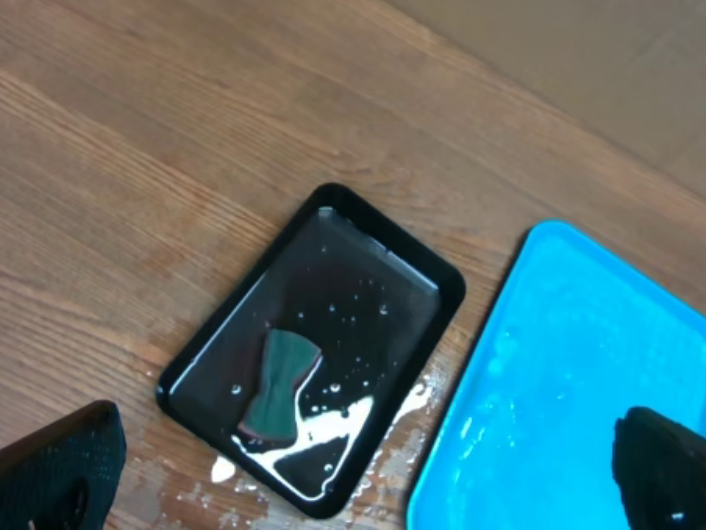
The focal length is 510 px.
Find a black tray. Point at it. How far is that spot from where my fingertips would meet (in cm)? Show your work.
Where the fingertips would meet: at (365, 430), depth ≈ 9.5 cm
Black tray: at (345, 285), depth ≈ 52.3 cm
Ahead = object depth − fingertip depth = 52.3 − 9.5 = 42.8 cm
Right of the fingertips ≈ -2.5 cm
Down from the fingertips ≈ 0.2 cm
Total distance = √(ahead² + right² + down²) = √(42.8² + (-2.5)² + 0.2²) = 42.9 cm
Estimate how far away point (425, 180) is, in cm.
60.3
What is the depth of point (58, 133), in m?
0.493
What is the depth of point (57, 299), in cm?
44.1
